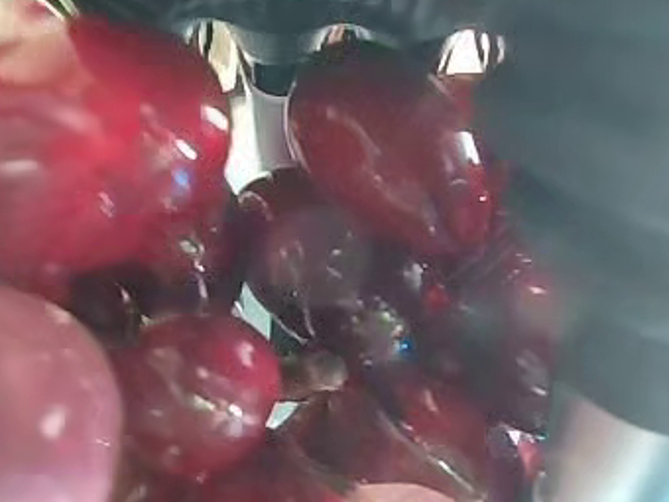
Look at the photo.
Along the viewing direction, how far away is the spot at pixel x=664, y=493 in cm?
~6.3 cm
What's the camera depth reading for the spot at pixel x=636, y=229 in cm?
~5.0 cm
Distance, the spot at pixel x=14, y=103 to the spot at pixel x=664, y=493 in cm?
~7.9 cm
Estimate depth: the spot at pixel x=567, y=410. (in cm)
~6.5 cm
